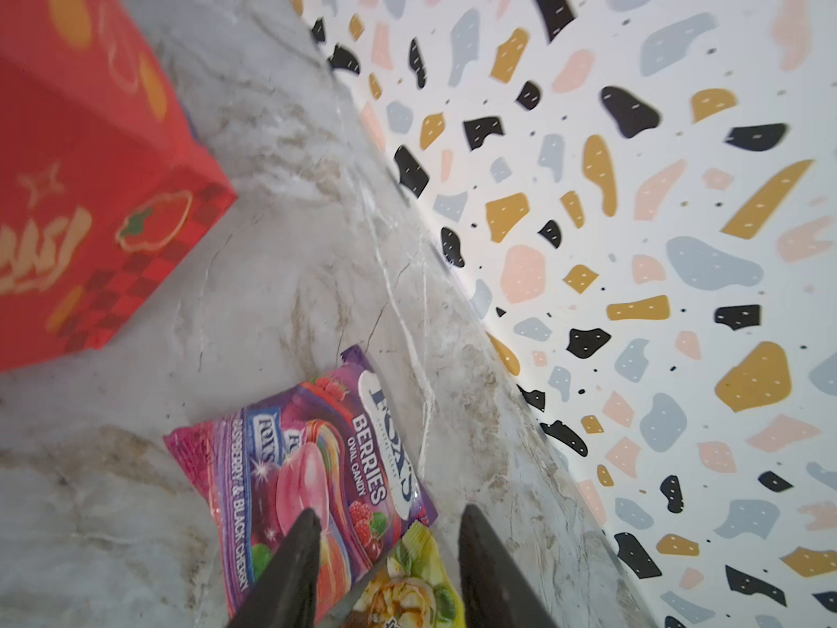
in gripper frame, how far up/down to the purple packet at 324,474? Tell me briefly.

Move 8.5 cm down.

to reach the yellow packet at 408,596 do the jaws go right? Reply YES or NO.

YES.

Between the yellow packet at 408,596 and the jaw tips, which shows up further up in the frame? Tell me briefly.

In the frame, the jaw tips appear further up.

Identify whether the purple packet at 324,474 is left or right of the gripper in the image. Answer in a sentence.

In the photo, the purple packet at 324,474 is found to the left of the gripper.

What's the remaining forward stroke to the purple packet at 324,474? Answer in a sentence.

Counting only the direction the gripper points, the purple packet at 324,474 is ahead of the jaw tips by 9.1 cm.

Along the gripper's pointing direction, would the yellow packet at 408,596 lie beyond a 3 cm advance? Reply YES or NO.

YES.

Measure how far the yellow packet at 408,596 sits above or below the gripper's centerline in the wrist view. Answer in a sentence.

The gripper's vertical error to the yellow packet at 408,596, expressed in its own frame, is 14.8 cm down.

